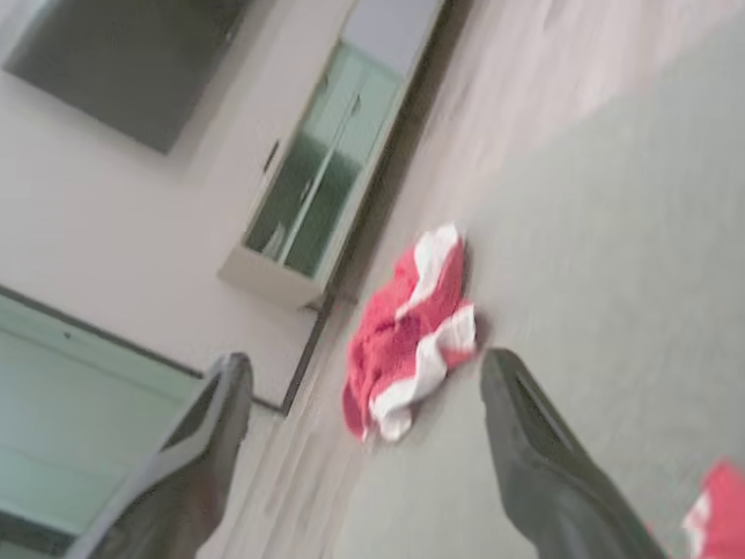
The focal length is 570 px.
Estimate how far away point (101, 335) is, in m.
2.15
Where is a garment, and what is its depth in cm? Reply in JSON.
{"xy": [432, 343], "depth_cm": 42.0}
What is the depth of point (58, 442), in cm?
284.5
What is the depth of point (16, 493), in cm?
276.0
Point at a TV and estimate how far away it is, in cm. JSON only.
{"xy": [112, 36], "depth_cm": 222.7}
